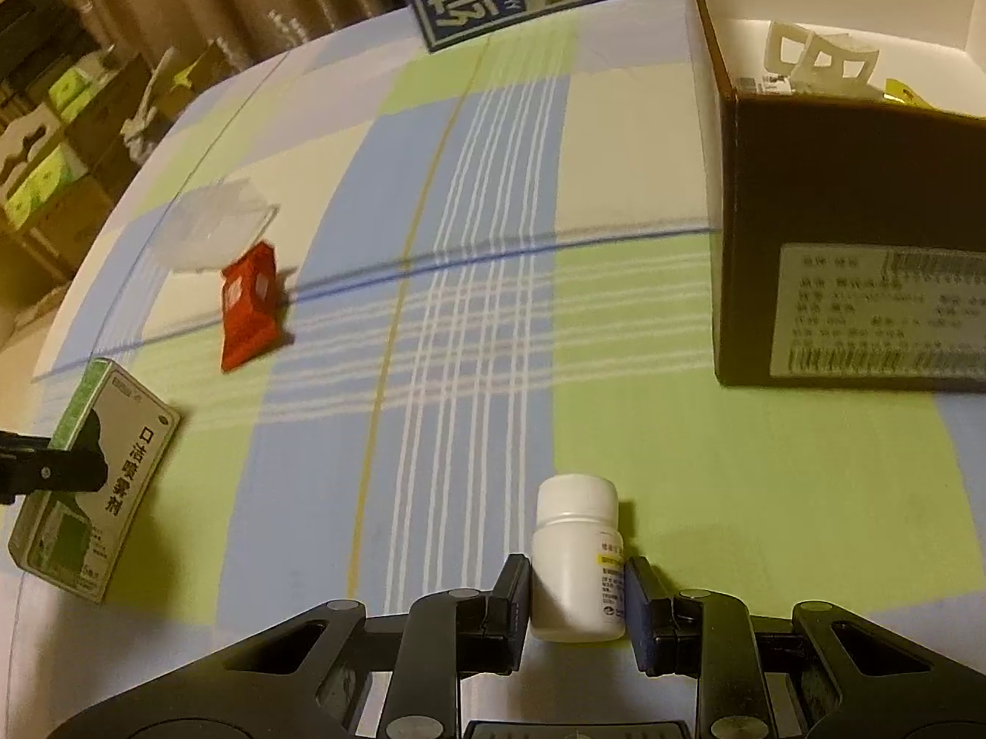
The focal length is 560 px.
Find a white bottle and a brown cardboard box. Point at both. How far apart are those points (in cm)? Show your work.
White bottle: at (578, 561), depth ≈ 13.5 cm
Brown cardboard box: at (910, 237), depth ≈ 11.7 cm
Difference in the image plane ≈ 11.8 cm
Depth difference = 13.5 - 11.7 = 1.8 cm
Distance = √(difference in the image plane² + depth difference²) = √(11.8² + 1.8²) = 11.9 cm
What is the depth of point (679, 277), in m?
0.227
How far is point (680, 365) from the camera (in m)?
0.207
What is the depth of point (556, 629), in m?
0.129
